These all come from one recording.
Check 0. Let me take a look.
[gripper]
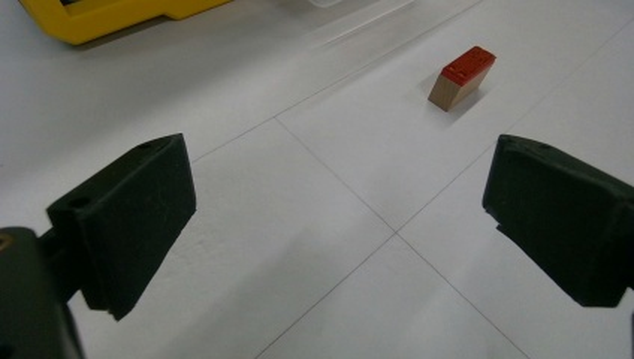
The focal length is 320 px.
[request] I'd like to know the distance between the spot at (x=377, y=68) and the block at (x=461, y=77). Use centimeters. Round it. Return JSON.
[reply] {"result_cm": 6}
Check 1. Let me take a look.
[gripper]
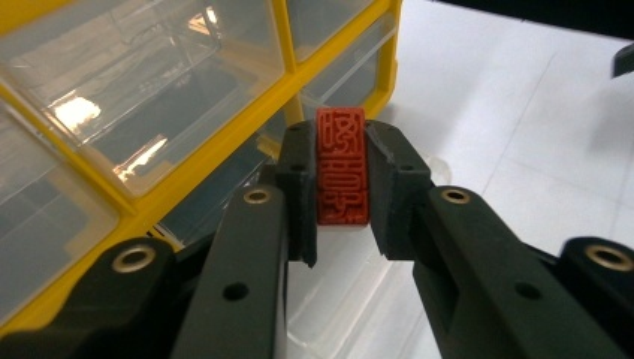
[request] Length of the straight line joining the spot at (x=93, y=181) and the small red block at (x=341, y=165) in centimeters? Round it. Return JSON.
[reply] {"result_cm": 10}
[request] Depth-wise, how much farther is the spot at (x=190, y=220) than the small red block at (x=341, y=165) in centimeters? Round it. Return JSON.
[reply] {"result_cm": 17}
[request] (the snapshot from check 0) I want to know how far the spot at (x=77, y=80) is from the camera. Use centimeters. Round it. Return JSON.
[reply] {"result_cm": 19}
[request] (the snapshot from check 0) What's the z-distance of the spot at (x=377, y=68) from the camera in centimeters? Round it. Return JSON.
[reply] {"result_cm": 21}
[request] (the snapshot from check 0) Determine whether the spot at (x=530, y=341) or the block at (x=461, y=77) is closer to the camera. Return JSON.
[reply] {"result": "spot at (x=530, y=341)"}
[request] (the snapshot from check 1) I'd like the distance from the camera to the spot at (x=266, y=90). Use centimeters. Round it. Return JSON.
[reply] {"result_cm": 19}
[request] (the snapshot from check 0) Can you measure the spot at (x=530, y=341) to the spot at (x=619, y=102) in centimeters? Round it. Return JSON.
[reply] {"result_cm": 18}
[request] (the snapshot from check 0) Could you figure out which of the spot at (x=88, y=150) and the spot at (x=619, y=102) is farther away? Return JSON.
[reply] {"result": "spot at (x=619, y=102)"}
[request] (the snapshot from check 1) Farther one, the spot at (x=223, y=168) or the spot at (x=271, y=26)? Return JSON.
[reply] {"result": "spot at (x=223, y=168)"}
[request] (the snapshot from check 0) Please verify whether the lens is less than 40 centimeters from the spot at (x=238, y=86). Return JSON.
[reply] {"result": true}
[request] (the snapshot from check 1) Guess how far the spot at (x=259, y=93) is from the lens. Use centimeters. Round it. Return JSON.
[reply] {"result_cm": 19}
